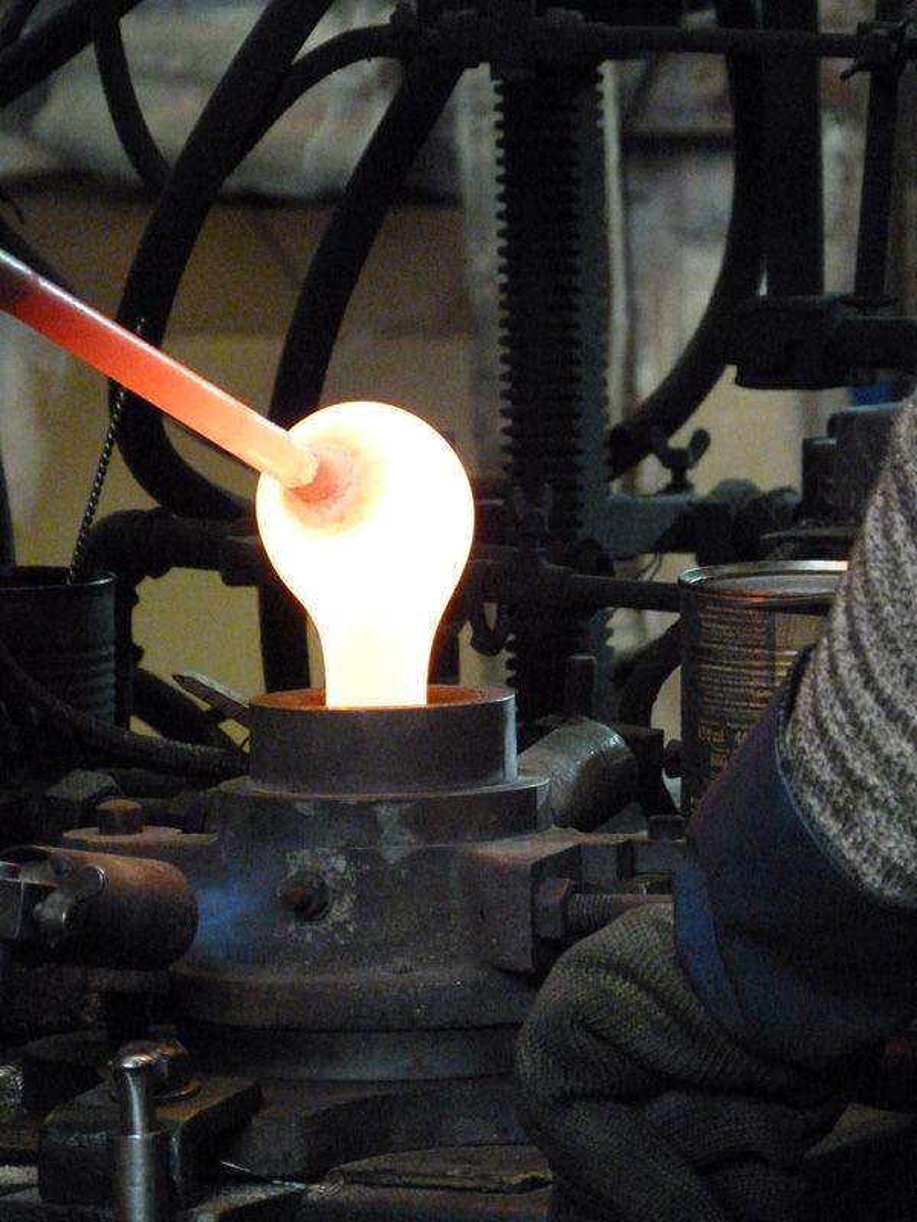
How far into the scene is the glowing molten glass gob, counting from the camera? 1.73 meters
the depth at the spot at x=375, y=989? 1.67 meters
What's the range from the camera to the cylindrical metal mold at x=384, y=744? 1.71 meters
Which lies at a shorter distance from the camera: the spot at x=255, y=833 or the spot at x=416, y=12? the spot at x=255, y=833
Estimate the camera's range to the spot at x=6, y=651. 2.22 meters
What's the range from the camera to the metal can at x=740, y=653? 1.78 meters
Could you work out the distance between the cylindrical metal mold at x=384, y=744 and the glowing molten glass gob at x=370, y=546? 0.11 meters
